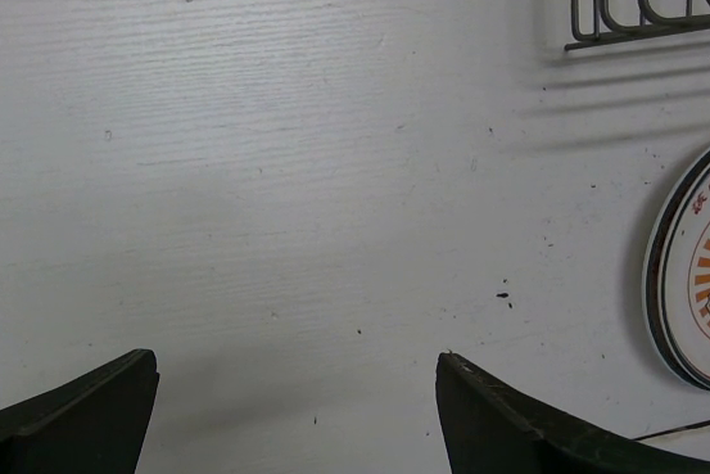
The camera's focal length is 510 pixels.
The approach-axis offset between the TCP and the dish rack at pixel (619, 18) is 9.1in.
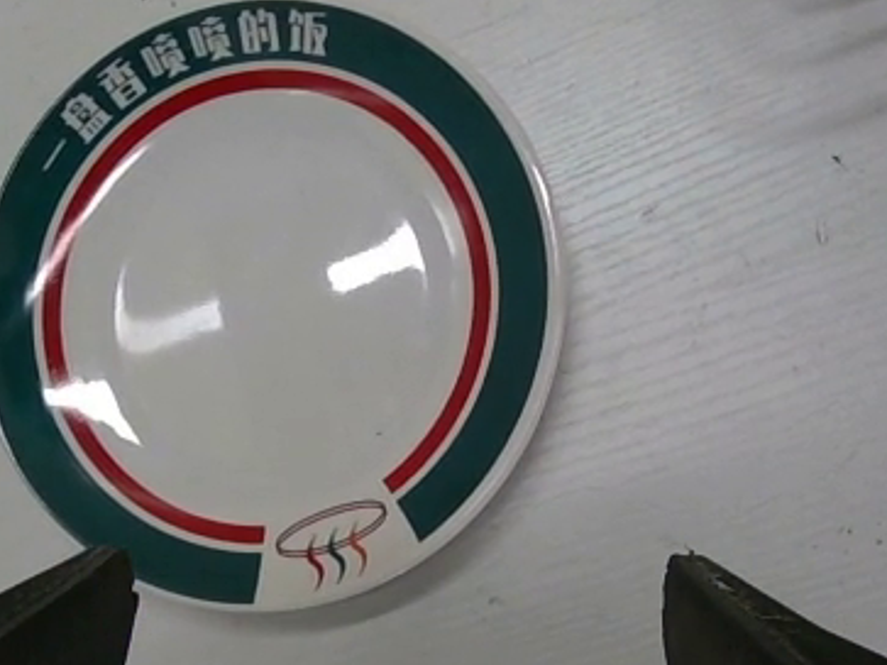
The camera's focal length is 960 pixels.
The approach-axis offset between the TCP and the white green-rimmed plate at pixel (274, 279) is 5.8in.
